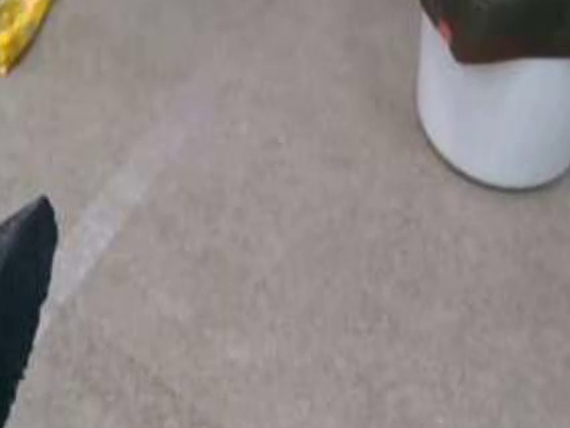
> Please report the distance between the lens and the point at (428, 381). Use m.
approximately 0.650 m
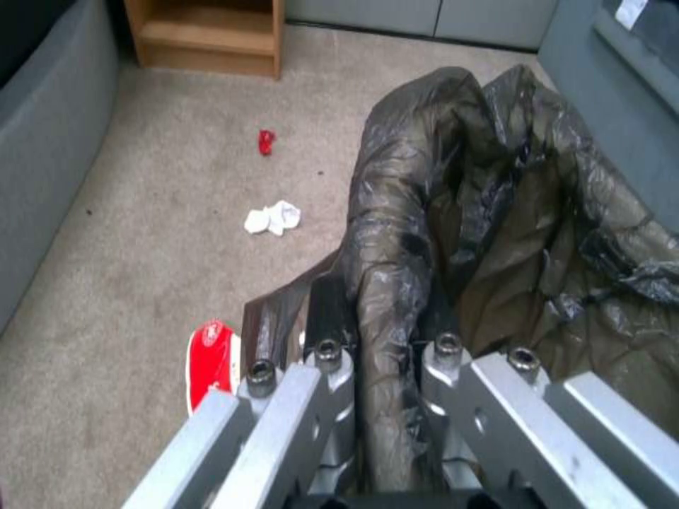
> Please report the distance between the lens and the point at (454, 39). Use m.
approximately 1.230 m
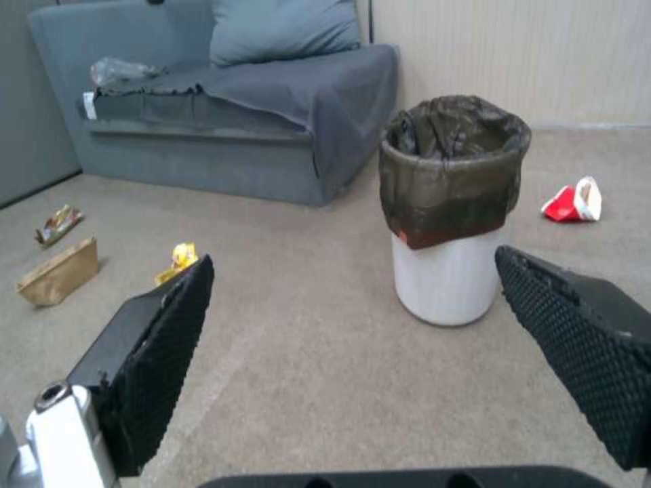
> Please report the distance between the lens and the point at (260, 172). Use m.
approximately 1.165 m
